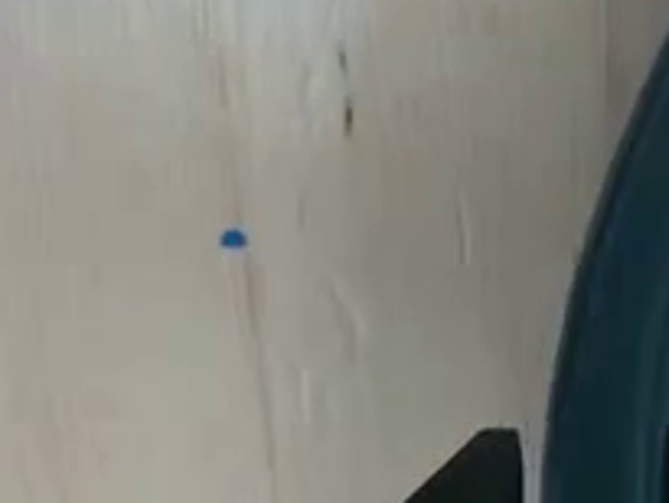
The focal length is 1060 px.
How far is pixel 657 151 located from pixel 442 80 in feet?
0.100

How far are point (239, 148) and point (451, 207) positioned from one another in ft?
0.098

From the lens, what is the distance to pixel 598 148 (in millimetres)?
142

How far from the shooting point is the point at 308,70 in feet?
0.471

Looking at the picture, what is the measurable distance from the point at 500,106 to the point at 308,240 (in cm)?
3.2

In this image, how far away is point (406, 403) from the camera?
6.06 inches

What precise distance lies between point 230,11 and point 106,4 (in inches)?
0.63

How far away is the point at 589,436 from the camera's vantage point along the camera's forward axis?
0.135m

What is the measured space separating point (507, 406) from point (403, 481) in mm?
20

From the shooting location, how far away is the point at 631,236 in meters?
0.132

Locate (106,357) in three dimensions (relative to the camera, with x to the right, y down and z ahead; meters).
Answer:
(-0.032, 0.015, 0.156)

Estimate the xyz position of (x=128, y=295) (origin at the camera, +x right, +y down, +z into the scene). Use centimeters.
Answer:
(-2.8, 0.6, 15.4)

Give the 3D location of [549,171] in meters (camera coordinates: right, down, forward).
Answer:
(0.030, -0.011, 0.143)

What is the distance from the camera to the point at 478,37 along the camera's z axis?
0.140 meters

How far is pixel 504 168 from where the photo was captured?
0.144m

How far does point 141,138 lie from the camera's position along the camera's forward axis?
0.486 feet

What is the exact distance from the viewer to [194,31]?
144 mm
